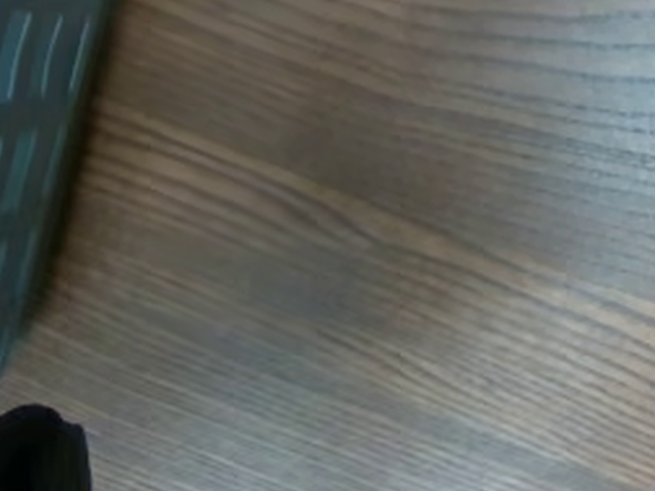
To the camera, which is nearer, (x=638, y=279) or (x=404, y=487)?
(x=638, y=279)

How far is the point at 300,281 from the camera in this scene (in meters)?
0.342

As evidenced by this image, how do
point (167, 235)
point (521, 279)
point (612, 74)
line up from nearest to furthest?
1. point (612, 74)
2. point (521, 279)
3. point (167, 235)

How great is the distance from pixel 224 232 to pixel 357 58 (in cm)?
8.6

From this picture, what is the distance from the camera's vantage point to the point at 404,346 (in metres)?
0.340

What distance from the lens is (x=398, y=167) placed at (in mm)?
326

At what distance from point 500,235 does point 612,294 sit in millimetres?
50

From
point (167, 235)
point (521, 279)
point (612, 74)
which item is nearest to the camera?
point (612, 74)

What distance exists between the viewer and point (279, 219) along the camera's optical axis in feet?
1.112

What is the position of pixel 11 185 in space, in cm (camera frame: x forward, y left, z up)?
(27.5, 9.3, 1.9)

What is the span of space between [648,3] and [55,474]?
0.270 m

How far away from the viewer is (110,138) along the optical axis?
34.5 centimetres

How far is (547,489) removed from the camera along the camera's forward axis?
34.1 centimetres

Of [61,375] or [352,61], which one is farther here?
[61,375]

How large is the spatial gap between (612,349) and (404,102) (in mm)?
127

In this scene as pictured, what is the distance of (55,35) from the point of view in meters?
0.268

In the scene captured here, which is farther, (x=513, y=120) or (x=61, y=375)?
(x=61, y=375)

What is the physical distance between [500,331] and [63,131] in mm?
175

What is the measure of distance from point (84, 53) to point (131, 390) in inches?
5.45

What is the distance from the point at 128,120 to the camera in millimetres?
342

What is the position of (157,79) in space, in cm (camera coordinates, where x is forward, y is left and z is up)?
(33.7, 6.4, 6.4)

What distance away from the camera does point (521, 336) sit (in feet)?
1.084

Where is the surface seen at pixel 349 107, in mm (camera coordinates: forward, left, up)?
(325, -9, 53)
